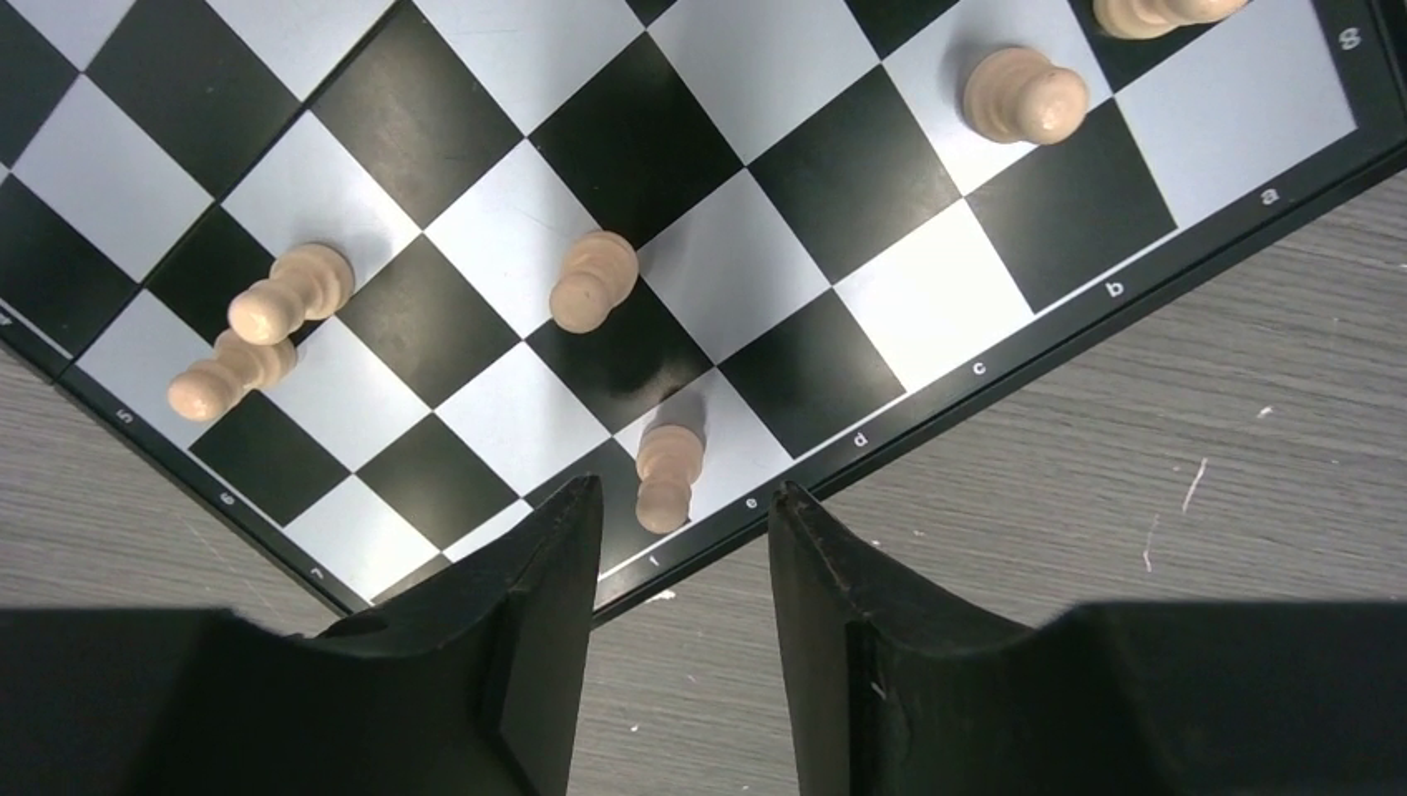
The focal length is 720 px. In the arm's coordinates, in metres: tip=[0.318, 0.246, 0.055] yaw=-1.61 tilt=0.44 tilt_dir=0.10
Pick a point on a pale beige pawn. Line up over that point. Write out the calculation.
Pale beige pawn: at (306, 291)
Going straight down, the gripper lands at: (682, 480)
Gap right in the image ≈ -0.080 m
Gap up in the image ≈ 0.038 m
Image right, in the arm's axes = (cos(yaw), sin(yaw)) = (cos(-1.61), sin(-1.61)) = (-0.039, -0.999)
Image up, in the arm's axes = (-sin(yaw), cos(yaw)) = (0.999, -0.039)
Move = gap right * image right + gap up * image up = -0.080 * (-0.039, -0.999) + 0.038 * (0.999, -0.039) = (0.041, 0.078) m
New position = tip + move = (0.318, 0.246) + (0.041, 0.078) = (0.359, 0.324) m
Distance to move = sqrt(0.041^2 + 0.078^2) = 0.088 m
Lined up already (within 0.02 m)? 0.088 >= 0.02, so no
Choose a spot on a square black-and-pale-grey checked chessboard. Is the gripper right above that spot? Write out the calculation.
Square black-and-pale-grey checked chessboard: at (891, 261)
Going straight down, the gripper lands at: (682, 480)
Gap right in the image ≈ 0.042 m
Gap up in the image ≈ 0.044 m
Image right, in the arm's axes = (cos(yaw), sin(yaw)) = (cos(-1.61), sin(-1.61)) = (-0.039, -0.999)
Image up, in the arm's axes = (-sin(yaw), cos(yaw)) = (0.999, -0.039)
Move = gap right * image right + gap up * image up = 0.042 * (-0.039, -0.999) + 0.044 * (0.999, -0.039) = (0.042, -0.044) m
New position = tip + move = (0.318, 0.246) + (0.042, -0.044) = (0.360, 0.202) m
Distance to move = sqrt(0.042^2 + (-0.044)^2) = 0.061 m
Lined up (within 0.02 m)? 0.061 >= 0.02, so no
